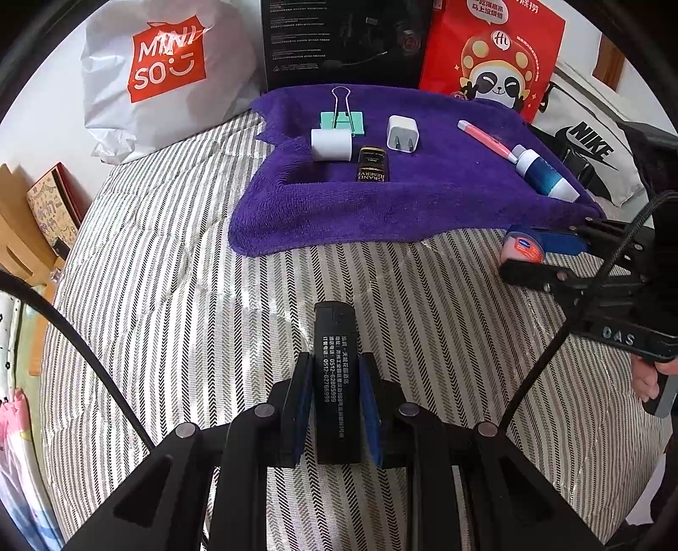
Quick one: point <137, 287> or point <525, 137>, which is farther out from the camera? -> point <525, 137>
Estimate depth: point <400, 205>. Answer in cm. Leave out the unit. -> 14.2
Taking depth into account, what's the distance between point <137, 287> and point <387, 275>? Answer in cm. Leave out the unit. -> 16.9
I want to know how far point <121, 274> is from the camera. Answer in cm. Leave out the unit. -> 14.9
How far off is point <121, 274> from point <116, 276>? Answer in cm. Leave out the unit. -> 0.6
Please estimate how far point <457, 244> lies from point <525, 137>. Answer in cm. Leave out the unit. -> 26.4
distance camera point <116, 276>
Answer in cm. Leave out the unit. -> 14.7
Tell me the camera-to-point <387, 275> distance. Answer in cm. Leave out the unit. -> 15.1
